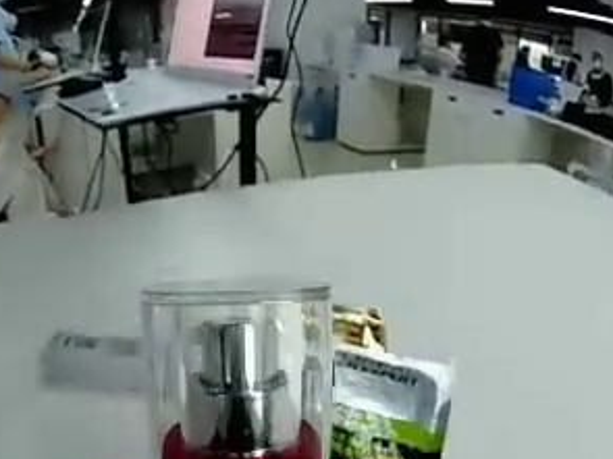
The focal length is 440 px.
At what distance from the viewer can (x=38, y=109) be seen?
62.71 inches

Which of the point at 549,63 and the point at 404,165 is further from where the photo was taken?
the point at 549,63

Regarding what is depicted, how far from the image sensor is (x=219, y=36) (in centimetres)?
70.7

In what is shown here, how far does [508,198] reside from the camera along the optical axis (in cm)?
70.8

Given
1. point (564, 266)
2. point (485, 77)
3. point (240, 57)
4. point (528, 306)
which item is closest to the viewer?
point (528, 306)

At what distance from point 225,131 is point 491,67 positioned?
3700 mm

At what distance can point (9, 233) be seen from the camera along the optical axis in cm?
47.5

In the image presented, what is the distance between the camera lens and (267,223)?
52.4 centimetres

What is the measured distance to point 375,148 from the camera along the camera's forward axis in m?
3.894

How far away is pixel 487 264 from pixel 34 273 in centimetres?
48.8

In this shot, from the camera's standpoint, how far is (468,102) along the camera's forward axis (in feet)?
8.634

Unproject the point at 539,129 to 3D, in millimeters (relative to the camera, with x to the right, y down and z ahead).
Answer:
(1406, -631, 2347)

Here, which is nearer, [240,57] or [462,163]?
[240,57]

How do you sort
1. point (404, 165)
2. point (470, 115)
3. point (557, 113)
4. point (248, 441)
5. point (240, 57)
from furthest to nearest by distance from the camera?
point (404, 165), point (470, 115), point (557, 113), point (240, 57), point (248, 441)

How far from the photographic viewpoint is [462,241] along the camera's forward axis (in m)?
0.518

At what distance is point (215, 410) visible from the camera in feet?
0.245

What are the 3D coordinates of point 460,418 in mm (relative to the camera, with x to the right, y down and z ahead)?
(105, 119, 258)

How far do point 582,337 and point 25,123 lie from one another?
1995 millimetres

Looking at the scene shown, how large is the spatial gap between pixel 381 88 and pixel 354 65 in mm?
303

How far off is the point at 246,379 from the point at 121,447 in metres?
0.196

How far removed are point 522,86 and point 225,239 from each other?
2.596 metres

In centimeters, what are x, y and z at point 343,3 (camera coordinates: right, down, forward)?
(45.8, -239.6, 421.2)
